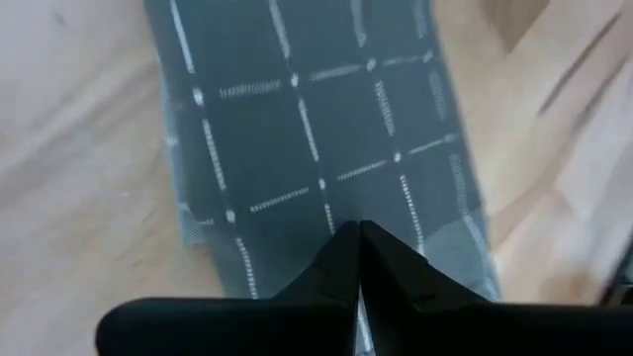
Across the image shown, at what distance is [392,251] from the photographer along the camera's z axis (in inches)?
3.11

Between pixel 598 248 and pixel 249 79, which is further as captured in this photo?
pixel 598 248

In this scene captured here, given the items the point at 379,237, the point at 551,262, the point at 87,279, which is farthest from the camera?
the point at 551,262

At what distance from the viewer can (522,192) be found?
0.740 feet

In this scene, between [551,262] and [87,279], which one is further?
[551,262]

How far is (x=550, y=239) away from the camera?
9.33 inches

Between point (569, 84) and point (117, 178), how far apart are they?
318 millimetres

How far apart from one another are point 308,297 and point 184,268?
93 millimetres

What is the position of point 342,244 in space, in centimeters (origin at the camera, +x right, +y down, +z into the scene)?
(0.6, 1.6, 8.4)

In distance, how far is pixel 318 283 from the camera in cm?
6.3

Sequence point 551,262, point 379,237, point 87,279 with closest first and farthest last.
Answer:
1. point 379,237
2. point 87,279
3. point 551,262

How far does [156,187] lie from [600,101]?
0.347m

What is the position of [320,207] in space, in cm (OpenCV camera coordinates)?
(0.1, 1.0, 13.0)

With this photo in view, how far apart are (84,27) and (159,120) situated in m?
0.045

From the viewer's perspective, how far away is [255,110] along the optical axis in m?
0.123

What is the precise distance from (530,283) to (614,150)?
0.159m

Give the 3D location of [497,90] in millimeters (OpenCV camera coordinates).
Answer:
(123, -64, 219)

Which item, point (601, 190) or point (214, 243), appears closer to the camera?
point (214, 243)

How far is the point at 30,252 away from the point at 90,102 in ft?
0.196

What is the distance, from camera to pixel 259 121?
4.85 inches

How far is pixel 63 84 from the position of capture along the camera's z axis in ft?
0.400

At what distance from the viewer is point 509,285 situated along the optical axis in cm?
21.4

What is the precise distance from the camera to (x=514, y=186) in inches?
8.75
